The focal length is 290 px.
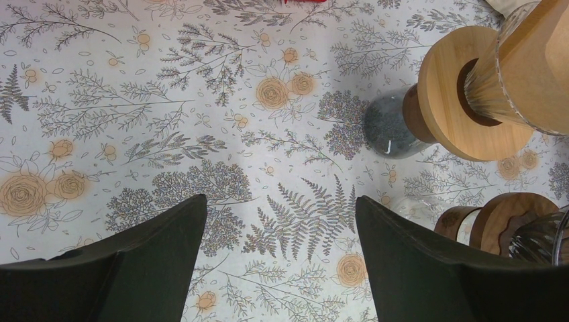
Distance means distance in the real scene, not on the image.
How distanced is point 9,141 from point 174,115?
159 millimetres

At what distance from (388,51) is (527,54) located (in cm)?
24.4

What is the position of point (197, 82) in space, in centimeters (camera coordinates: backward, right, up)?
(-33.3, -10.2, 9.5)

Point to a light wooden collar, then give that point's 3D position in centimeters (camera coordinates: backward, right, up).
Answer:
(463, 94), at (-24.1, 14.9, 5.8)

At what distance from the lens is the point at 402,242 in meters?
0.092

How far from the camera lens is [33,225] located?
28.4cm

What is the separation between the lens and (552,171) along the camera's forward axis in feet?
1.453

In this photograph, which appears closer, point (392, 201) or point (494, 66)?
point (494, 66)

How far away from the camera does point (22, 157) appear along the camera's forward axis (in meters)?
0.287

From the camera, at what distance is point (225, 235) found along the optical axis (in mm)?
325

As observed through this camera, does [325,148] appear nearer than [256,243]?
No

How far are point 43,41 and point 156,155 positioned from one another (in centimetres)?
16.4

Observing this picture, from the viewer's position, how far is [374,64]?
1.271ft

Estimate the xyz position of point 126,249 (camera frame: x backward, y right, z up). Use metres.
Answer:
(-0.078, -0.043, -0.023)

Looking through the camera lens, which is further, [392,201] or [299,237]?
[392,201]

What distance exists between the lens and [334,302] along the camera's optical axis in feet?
1.136

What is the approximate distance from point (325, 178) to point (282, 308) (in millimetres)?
160

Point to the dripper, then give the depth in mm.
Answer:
(531, 231), 219 mm

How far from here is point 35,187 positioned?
11.31 inches
